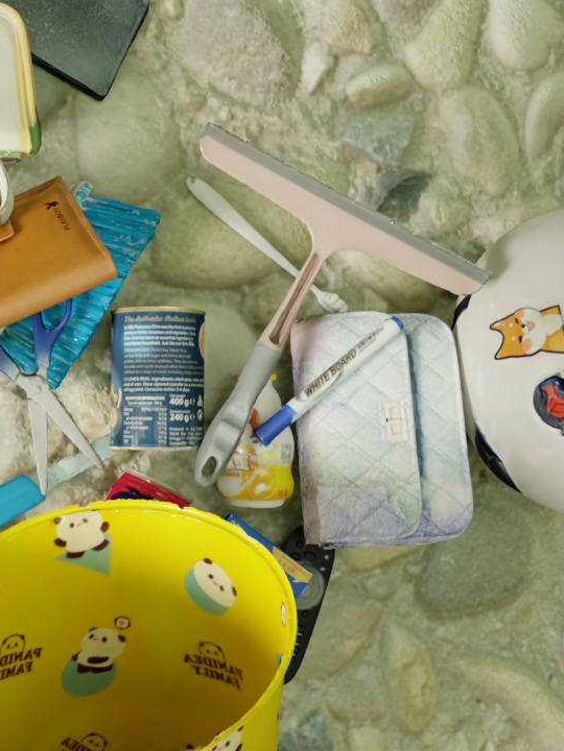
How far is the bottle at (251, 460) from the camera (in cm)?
78.5
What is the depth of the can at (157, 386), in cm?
75.2
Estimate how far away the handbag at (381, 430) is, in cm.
78.4
